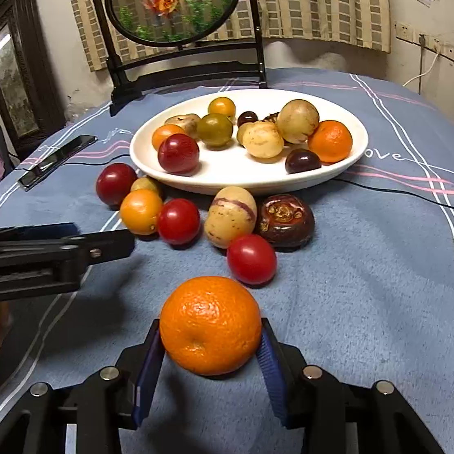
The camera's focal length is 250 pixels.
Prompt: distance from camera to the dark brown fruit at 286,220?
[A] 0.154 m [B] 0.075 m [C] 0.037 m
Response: [A]

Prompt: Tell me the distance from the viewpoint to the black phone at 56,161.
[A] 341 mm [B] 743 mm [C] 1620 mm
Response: [A]

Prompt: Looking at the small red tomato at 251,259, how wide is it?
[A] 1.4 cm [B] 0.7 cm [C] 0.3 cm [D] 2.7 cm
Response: [D]

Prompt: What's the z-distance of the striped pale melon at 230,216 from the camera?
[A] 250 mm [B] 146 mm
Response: [B]

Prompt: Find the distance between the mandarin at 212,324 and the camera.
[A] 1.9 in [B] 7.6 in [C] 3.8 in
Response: [C]

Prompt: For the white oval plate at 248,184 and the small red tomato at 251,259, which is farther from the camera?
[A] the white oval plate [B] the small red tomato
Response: [A]

